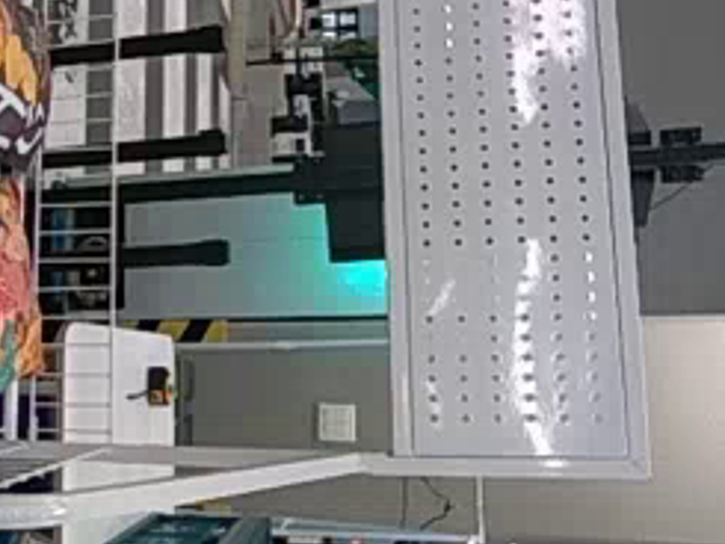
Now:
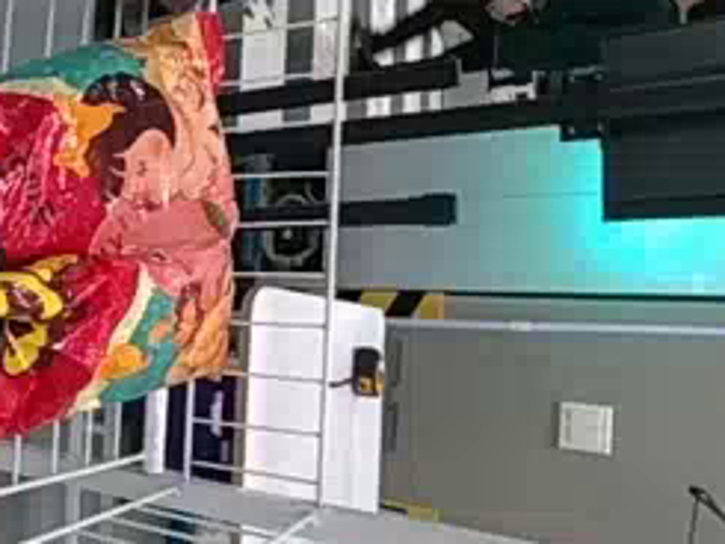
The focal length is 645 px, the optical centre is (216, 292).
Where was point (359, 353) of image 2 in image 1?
[152, 371]
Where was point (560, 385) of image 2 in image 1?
[317, 390]
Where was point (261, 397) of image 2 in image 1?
[74, 404]
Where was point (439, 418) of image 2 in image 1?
[225, 425]
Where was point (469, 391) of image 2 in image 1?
[247, 401]
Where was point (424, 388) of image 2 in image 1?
[212, 401]
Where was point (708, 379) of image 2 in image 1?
hidden
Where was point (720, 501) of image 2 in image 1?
hidden
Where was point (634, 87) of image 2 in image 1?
[339, 168]
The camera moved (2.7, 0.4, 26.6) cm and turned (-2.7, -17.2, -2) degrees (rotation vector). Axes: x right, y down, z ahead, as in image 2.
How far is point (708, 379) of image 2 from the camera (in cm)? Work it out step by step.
Match in image 1: hidden, so can't triangulate
Depth ≈ 153.3 cm
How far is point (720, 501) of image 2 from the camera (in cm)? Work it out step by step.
Match in image 1: hidden, so can't triangulate
Depth ≈ 150.1 cm
